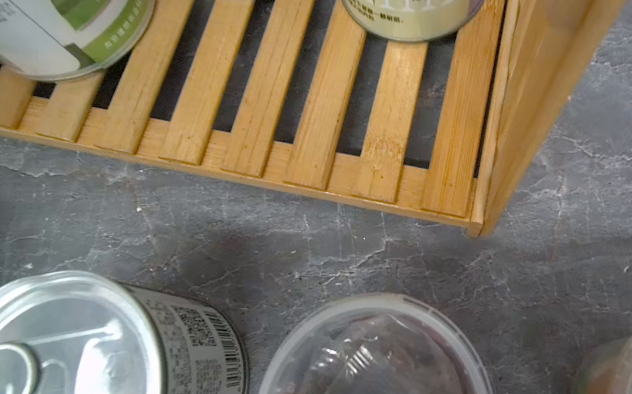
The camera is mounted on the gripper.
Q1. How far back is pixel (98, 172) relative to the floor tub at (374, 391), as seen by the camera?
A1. 0.13 m

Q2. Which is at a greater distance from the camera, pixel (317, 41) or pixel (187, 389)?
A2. Pixel (317, 41)

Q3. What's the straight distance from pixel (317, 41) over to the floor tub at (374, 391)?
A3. 0.17 m

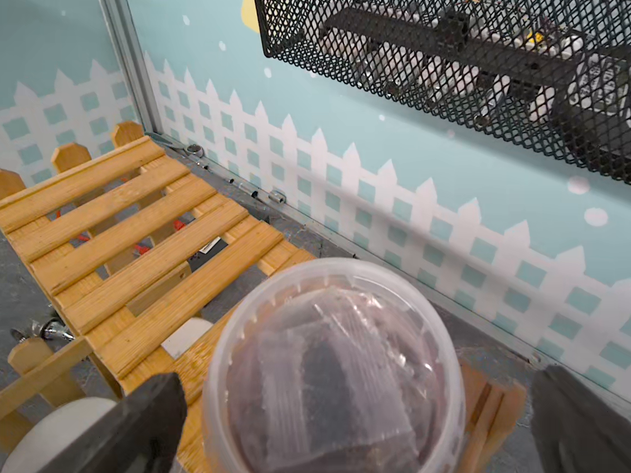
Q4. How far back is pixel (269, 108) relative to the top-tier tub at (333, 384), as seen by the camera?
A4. 0.49 m

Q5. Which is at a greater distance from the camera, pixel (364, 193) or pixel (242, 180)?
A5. Pixel (242, 180)

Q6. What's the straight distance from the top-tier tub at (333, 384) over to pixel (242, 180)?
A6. 0.67 m

